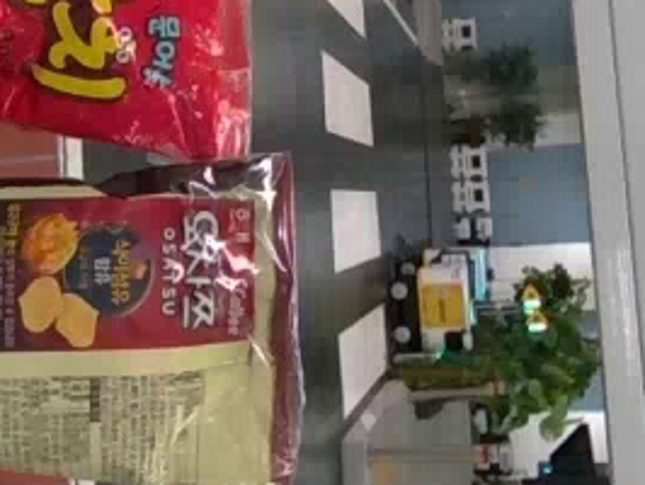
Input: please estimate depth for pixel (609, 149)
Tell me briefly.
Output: It's roughly 40.8 cm from the lens.
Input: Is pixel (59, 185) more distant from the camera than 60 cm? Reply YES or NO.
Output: NO.
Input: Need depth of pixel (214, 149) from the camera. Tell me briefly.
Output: Somewhere near 41.2 cm.
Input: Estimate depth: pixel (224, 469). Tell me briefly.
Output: Roughly 42.3 cm from the viewpoint.
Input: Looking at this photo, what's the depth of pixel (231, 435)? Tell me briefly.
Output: The camera is 42.2 cm from pixel (231, 435).
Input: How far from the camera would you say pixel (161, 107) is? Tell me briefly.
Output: I'd say 39.9 cm.
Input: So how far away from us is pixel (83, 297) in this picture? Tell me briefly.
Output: Somewhere near 38.7 cm.
